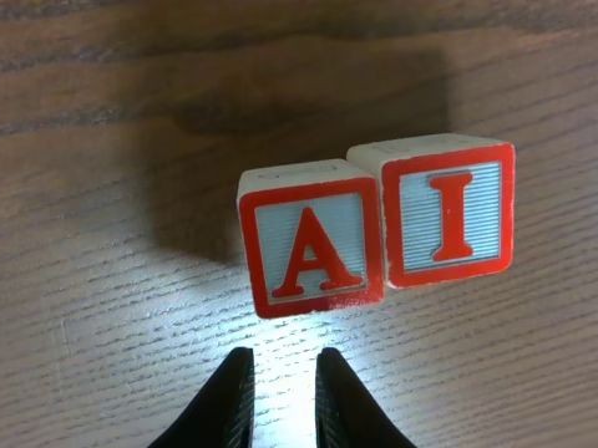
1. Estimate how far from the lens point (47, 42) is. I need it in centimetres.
9.6 cm.
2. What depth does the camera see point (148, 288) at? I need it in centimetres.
11.7 cm.
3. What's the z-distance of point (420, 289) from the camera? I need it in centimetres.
12.8 cm.
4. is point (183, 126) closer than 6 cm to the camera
No.
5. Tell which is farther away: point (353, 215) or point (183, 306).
Point (183, 306).
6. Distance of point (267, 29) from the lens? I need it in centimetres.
10.2 cm.
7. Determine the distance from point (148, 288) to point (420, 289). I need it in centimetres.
8.2 cm.
